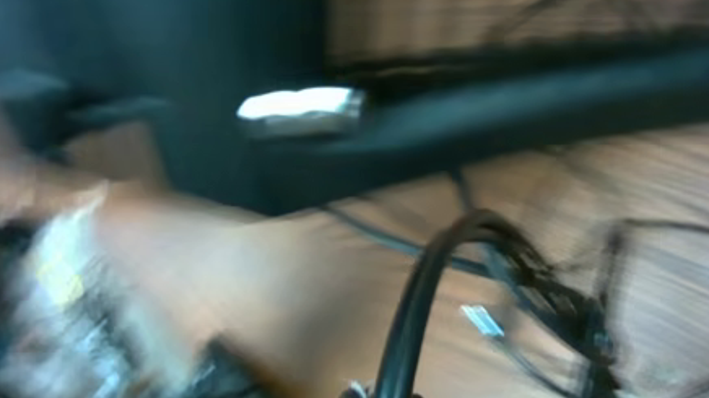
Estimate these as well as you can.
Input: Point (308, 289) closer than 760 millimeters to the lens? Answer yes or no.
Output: Yes.
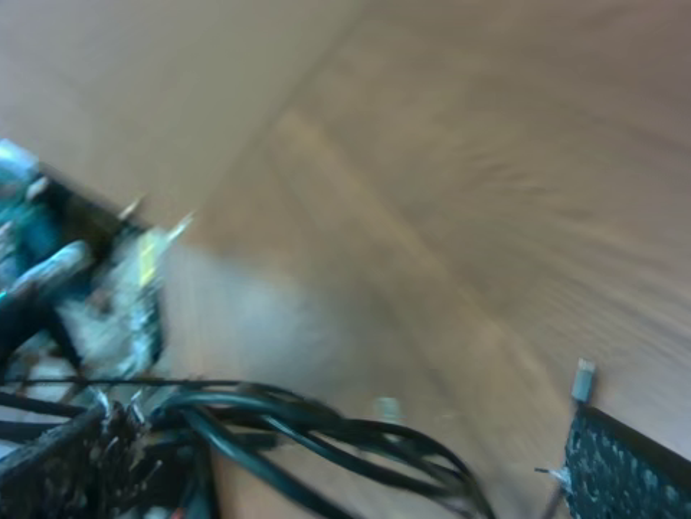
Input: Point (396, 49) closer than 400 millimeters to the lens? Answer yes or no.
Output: No.
